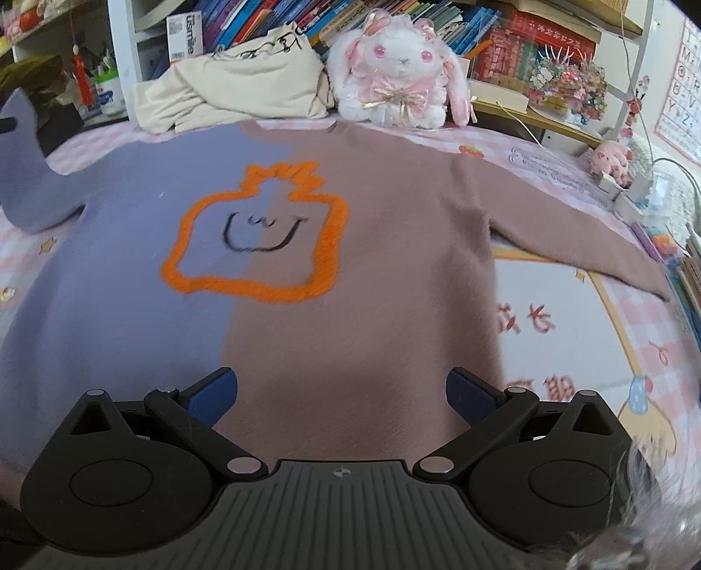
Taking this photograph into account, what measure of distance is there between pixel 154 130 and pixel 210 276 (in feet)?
1.161

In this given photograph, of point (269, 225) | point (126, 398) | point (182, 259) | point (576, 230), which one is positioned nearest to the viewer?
point (126, 398)

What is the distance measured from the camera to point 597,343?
20.4 centimetres

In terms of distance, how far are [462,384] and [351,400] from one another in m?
0.072

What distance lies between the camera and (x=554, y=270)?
9.96 inches

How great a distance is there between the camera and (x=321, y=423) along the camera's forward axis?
0.160 m

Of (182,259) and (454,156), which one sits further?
(454,156)

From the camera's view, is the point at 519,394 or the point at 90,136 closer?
the point at 519,394

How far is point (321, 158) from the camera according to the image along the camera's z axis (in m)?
0.329

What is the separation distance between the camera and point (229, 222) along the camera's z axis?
25.5cm

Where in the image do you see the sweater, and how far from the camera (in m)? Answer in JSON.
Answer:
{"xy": [307, 272], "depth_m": 0.224}

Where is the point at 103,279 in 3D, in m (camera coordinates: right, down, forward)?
(-0.186, -0.010, 0.211)

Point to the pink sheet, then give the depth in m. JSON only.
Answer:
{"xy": [614, 333], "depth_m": 0.210}

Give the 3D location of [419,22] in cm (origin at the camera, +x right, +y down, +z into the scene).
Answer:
(10.8, -36.3, 31.9)

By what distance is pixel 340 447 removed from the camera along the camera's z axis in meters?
0.152

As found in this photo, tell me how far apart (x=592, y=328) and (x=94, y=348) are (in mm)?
379

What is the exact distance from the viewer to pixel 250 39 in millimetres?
426

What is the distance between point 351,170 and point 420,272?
0.479ft

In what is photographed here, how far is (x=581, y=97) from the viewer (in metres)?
0.405
